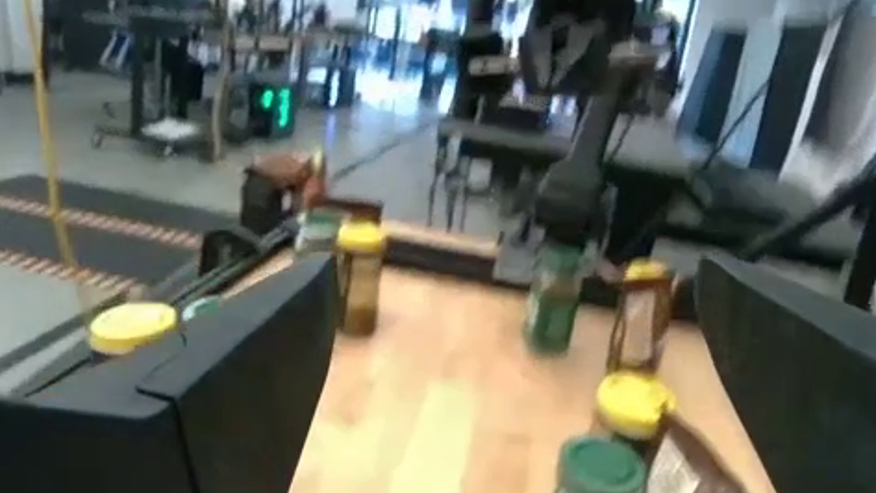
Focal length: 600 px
How far am I from the yellow lid located at column 128, row 325, measured at the fingertips? No need to be exact.
=> 342 mm.
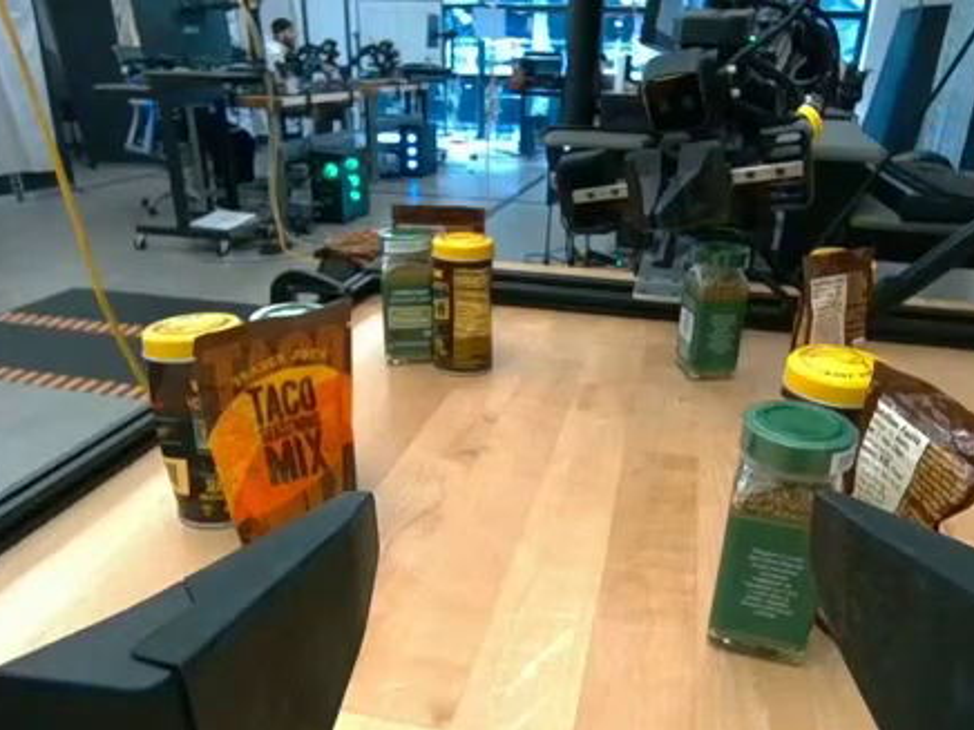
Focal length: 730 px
How far am I from the yellow lid located at column 825, row 369, measured at the fingertips? No need to be exact.
=> 265 mm.
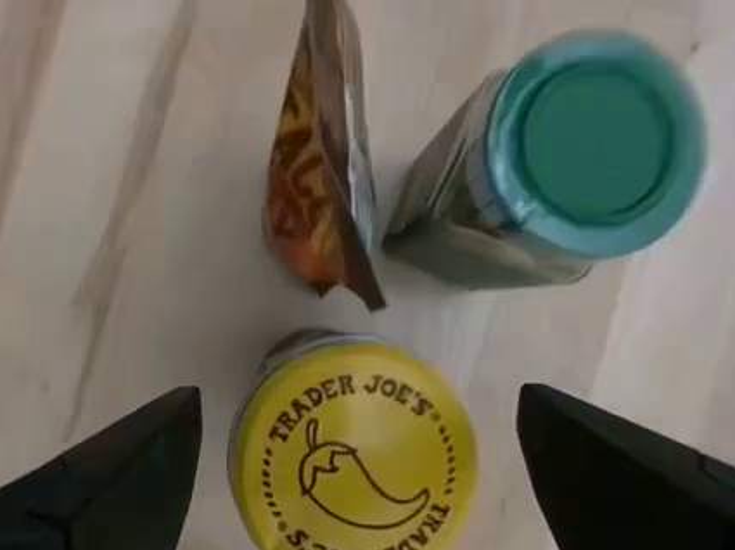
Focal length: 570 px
How far am I from the green-lidded jar located at column 554, row 175, measured at the fingertips? No need to be exact.
=> 59 mm.
